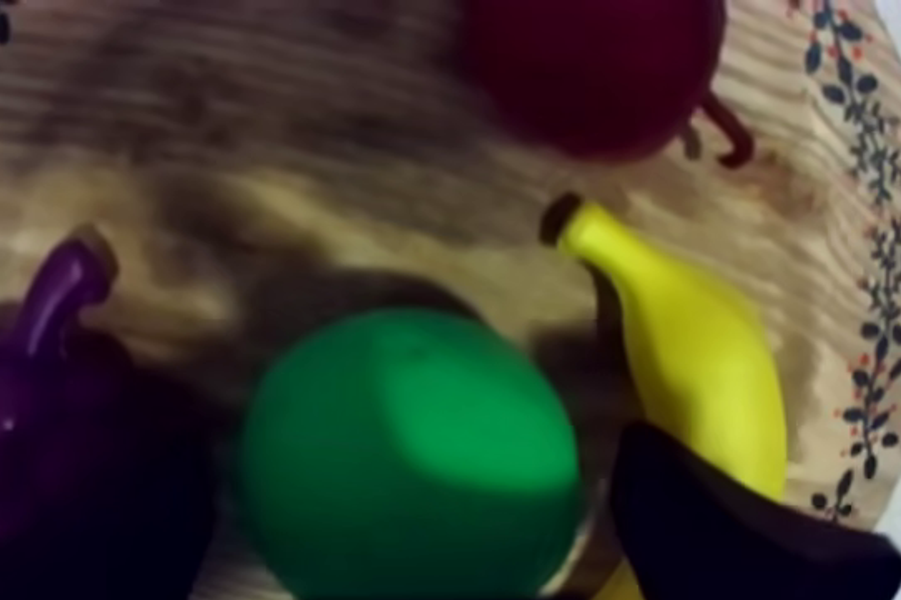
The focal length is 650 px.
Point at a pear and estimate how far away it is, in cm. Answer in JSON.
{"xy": [406, 459], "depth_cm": 10.3}
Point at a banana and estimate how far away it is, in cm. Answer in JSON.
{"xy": [687, 349], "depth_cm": 12.9}
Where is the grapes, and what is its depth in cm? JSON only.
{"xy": [24, 451], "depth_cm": 11.1}
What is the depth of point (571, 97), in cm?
11.1
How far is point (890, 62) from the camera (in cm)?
12.9
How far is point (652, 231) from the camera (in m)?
0.15
